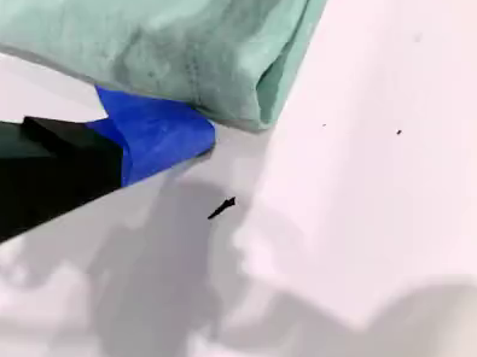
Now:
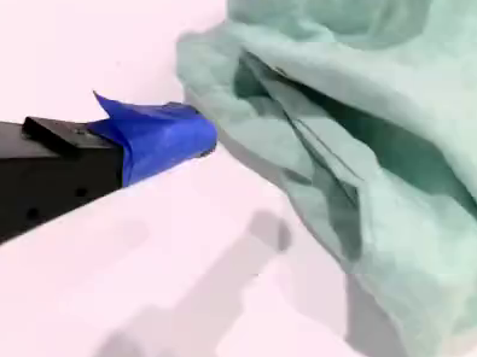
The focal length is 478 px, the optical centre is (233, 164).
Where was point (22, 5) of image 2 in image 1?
out of view
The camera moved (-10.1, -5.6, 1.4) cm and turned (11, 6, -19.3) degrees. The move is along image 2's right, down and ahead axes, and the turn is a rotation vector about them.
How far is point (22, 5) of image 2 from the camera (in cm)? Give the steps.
In image 1: out of view, so can't triangulate
Depth ~ 24.3 cm
